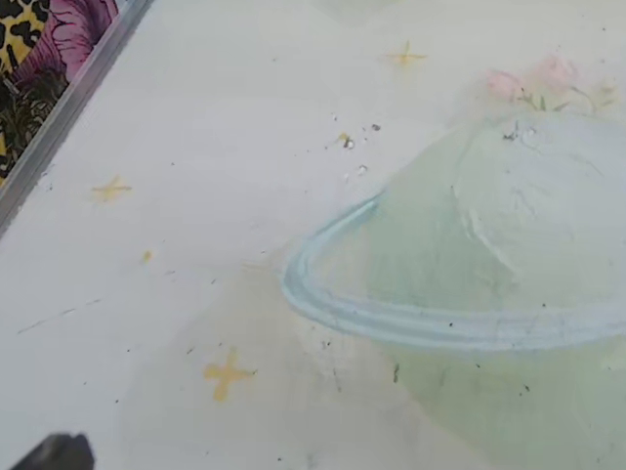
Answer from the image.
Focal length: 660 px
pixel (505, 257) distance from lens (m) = 0.337
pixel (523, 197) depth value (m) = 0.354
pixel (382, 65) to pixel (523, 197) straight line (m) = 0.133
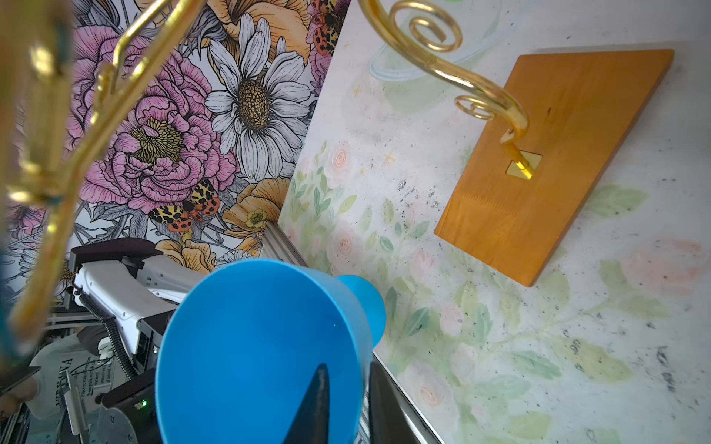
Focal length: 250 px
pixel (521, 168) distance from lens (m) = 0.263
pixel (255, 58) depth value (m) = 0.577
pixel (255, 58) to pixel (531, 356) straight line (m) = 0.721
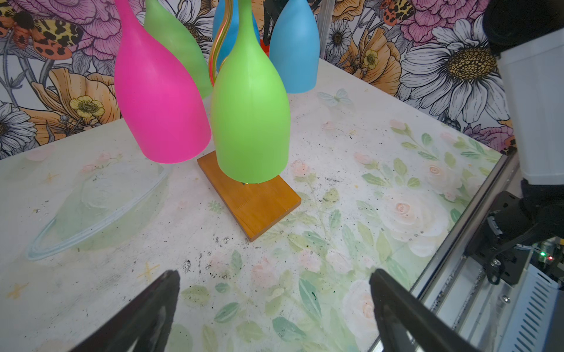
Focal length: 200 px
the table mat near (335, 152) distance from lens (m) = 0.491
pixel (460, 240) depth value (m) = 0.366
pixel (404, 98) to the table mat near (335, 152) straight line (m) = 0.429
